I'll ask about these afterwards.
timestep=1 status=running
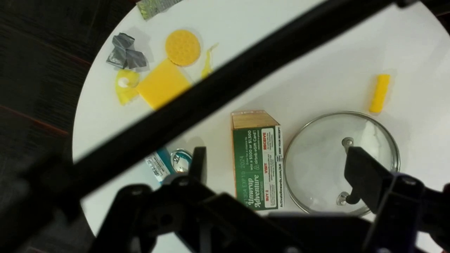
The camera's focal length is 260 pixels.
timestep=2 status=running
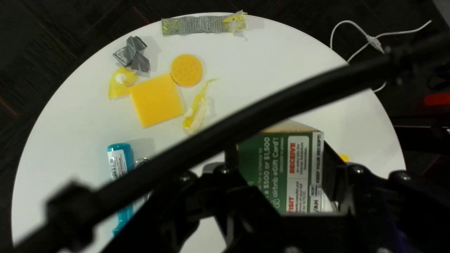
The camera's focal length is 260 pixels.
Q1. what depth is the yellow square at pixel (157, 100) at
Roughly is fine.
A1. ~38 cm

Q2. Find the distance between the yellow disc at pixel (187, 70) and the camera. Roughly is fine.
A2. ~38 cm

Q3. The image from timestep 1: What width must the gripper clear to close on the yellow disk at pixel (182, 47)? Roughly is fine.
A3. ~5 cm

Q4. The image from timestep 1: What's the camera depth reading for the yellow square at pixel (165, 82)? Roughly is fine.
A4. ~36 cm

